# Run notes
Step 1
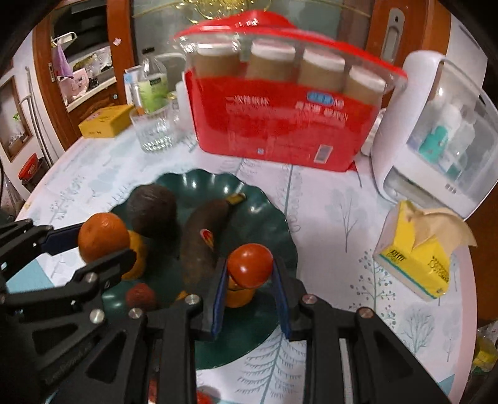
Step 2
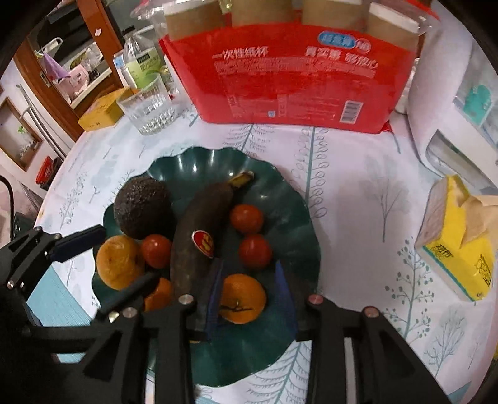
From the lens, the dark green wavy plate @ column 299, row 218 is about 15.6 centimeters away.
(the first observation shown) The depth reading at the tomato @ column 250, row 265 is 10.6 centimeters.
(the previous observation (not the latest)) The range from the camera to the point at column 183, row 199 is 24.2 centimeters.
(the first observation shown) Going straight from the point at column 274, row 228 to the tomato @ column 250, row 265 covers 11.1 centimeters.
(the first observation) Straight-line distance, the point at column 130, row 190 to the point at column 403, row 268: 41.4 centimeters.
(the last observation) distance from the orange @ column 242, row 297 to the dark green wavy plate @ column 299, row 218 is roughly 8.0 centimeters
